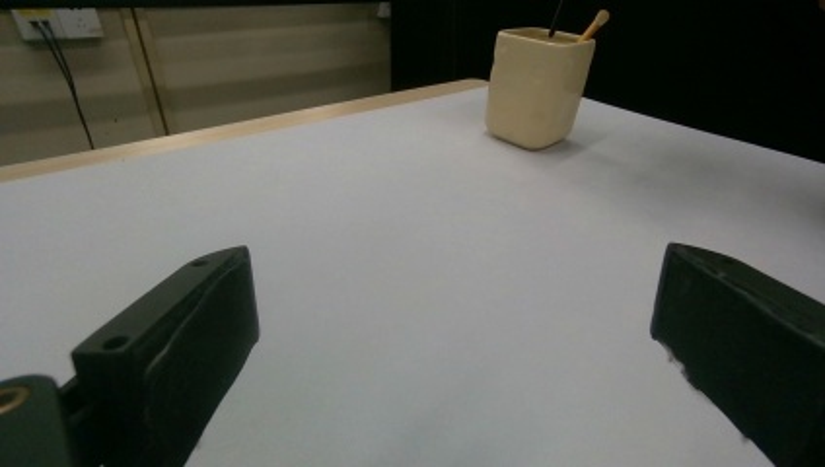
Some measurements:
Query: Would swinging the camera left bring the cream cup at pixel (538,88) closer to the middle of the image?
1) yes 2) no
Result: 2)
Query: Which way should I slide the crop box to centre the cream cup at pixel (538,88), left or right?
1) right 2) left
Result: 1)
